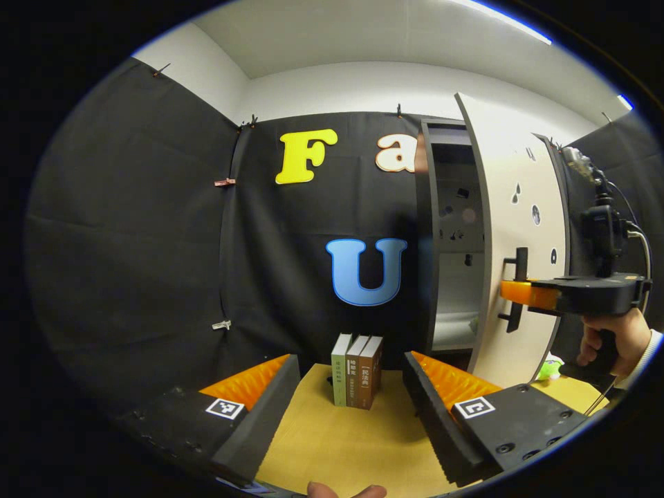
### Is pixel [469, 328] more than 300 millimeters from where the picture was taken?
Yes.

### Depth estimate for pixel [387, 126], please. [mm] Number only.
921

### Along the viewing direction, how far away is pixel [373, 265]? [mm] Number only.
913

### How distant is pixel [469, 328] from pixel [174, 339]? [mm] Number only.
987

